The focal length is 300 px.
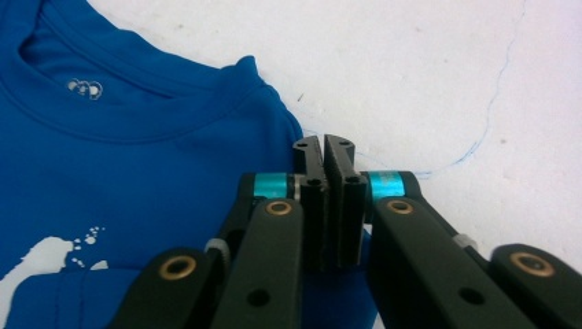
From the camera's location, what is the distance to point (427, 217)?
2.60 inches

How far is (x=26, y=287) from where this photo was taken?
94 mm

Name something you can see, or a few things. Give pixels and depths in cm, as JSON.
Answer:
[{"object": "blue fabric T-shirt", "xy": [136, 165], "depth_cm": 11.3}, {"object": "white padded table cover", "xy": [446, 82], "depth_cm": 13.7}]

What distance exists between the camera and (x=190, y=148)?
0.376ft

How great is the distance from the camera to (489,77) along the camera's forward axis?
0.452 ft

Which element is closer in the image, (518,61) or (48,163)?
(48,163)

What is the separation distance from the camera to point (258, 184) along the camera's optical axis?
0.277ft

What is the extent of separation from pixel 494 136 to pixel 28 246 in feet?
0.59

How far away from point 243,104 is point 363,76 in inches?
2.30

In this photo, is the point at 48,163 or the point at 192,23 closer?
the point at 48,163

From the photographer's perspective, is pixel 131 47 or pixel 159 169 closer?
pixel 159 169

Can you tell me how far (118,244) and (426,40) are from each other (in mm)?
162

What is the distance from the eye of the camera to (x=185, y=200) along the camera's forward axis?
0.11m

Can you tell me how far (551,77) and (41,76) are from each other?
231mm

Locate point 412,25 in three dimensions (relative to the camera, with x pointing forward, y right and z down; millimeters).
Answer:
(153, 63, -72)

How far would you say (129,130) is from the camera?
11.9 cm

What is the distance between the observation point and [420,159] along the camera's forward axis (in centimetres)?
11.9

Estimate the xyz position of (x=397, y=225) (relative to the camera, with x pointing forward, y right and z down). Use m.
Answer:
(0.064, 0.023, 0.013)
